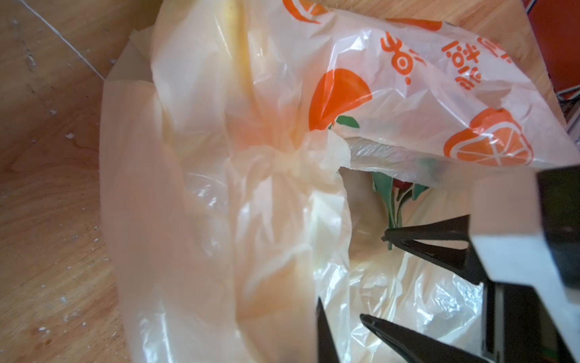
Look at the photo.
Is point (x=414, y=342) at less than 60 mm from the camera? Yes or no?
No.
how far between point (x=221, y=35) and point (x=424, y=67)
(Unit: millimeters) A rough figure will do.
120
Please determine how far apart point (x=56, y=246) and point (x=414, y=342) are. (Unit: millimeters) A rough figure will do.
255
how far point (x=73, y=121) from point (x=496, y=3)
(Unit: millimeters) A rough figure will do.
544
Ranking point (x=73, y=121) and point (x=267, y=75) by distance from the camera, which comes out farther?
point (x=73, y=121)
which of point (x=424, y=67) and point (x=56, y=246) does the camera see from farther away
point (x=56, y=246)
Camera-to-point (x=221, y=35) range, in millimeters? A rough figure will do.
118
